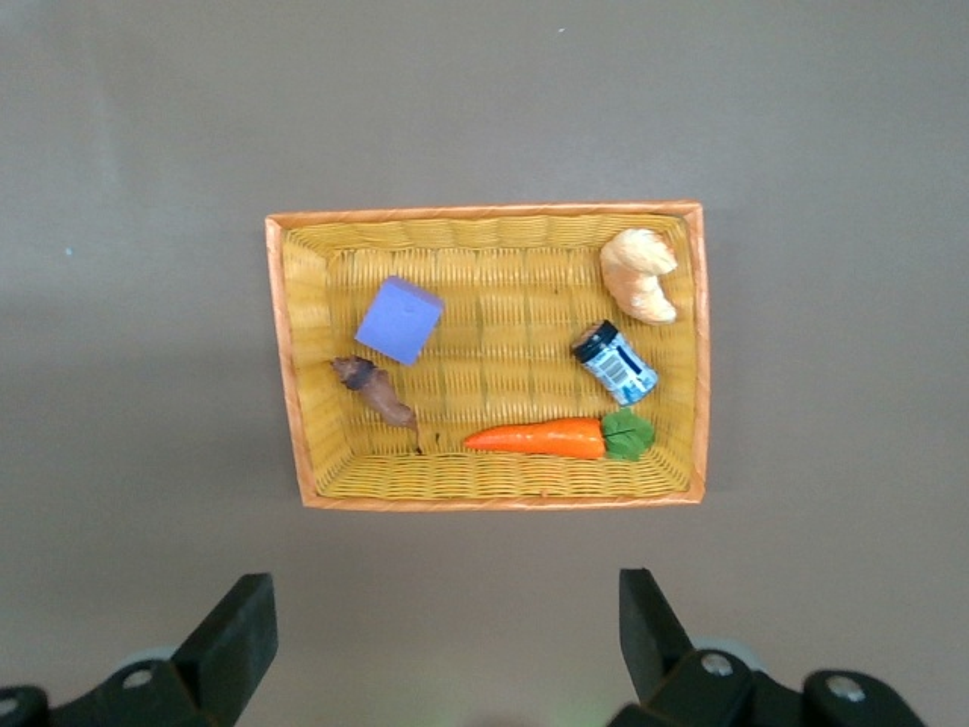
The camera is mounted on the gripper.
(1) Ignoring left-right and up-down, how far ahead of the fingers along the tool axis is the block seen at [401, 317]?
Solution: Estimated 383 millimetres.
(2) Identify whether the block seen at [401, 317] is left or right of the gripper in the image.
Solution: Left, as far as I can tell.
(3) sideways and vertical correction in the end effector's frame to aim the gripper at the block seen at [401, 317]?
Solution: You'd move 64 millimetres to the left and 60 millimetres up.
